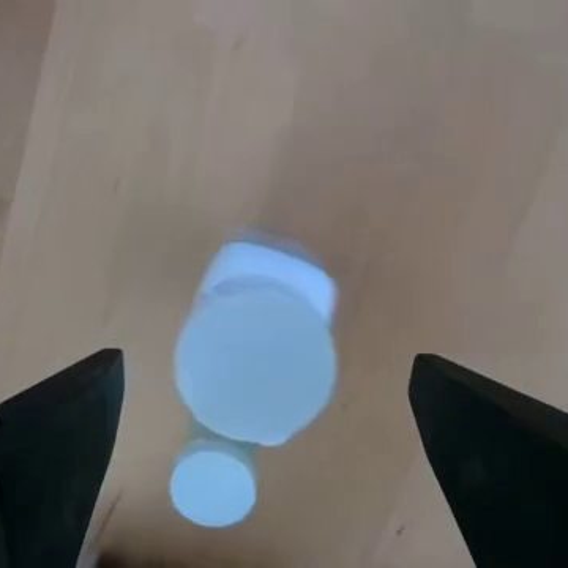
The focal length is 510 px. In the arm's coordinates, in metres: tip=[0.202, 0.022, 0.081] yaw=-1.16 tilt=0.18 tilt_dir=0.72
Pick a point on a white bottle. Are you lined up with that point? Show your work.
White bottle: at (254, 346)
Spot straight below the gripper: (268, 364)
Gap right in the picture ≈ -0.003 m
Gap up in the picture ≈ 0.005 m
Picture right, in the arm's axes = (cos(yaw), sin(yaw)) = (cos(-1.16), sin(-1.16)) = (0.399, -0.917)
Picture up, in the arm's axes = (-sin(yaw), cos(yaw)) = (0.917, 0.399)
Move = gap right · picture right + gap up · picture up = -0.003 · (0.399, -0.917) + 0.005 · (0.917, 0.399) = (0.003, 0.005) m
Target = tip + move = (0.202, 0.022) + (0.003, 0.005) = (0.205, 0.027) m
Length of the move = √(0.003² + 0.005²) = 0.006 m
Lined up (within 0.02 m)? 0.006 < 0.02, so yes
